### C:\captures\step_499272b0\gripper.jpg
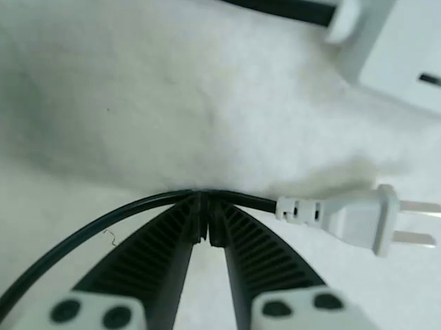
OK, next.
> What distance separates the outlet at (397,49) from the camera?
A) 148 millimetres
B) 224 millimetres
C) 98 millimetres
C) 98 millimetres
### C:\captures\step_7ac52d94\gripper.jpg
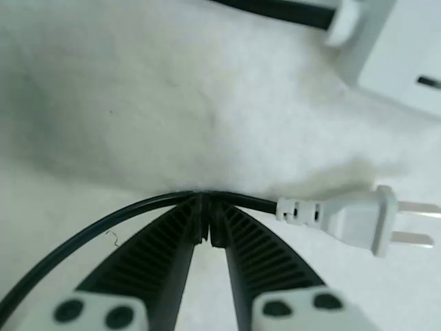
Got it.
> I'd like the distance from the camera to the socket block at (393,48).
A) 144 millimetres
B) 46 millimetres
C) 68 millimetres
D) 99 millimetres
D) 99 millimetres
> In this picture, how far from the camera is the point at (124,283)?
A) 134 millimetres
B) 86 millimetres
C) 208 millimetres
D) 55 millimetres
B) 86 millimetres
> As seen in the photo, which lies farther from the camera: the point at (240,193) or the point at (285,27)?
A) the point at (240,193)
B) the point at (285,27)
A) the point at (240,193)
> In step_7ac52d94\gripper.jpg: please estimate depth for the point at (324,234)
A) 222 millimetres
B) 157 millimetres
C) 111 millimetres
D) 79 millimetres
B) 157 millimetres
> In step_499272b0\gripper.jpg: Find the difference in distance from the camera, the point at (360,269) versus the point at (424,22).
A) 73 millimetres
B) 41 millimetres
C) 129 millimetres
A) 73 millimetres
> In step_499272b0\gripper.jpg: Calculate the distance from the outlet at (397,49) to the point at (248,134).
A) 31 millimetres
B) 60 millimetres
B) 60 millimetres
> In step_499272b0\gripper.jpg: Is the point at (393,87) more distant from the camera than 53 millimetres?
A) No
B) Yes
B) Yes
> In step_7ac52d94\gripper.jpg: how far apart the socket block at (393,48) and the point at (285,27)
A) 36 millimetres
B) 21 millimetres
A) 36 millimetres
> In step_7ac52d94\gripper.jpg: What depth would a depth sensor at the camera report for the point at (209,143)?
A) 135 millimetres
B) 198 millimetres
A) 135 millimetres
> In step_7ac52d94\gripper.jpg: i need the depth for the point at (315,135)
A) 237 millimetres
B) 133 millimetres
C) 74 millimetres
B) 133 millimetres
